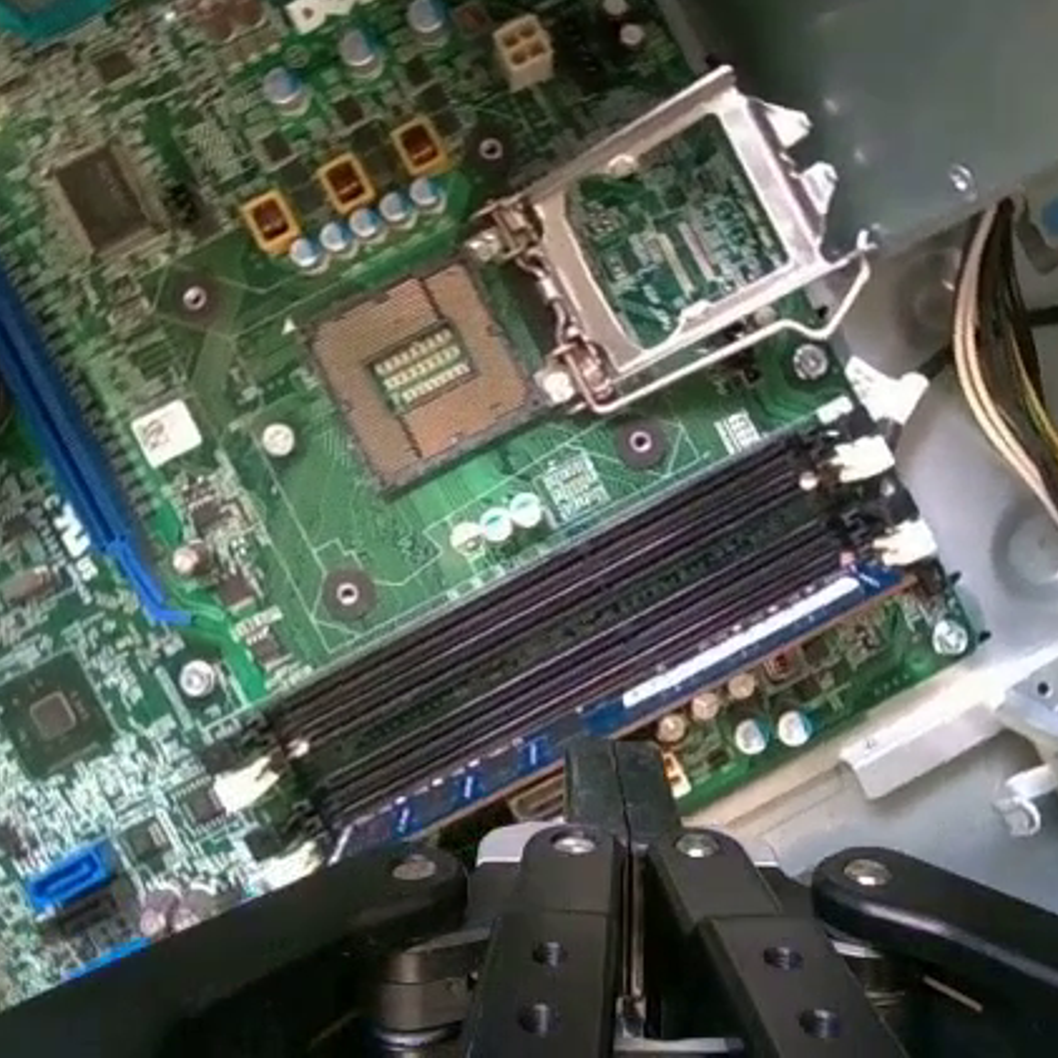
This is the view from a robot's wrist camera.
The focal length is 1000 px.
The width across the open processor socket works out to 40 millimetres.
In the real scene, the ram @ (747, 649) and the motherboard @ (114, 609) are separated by 140 millimetres, point to point.
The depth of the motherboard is 224 millimetres.
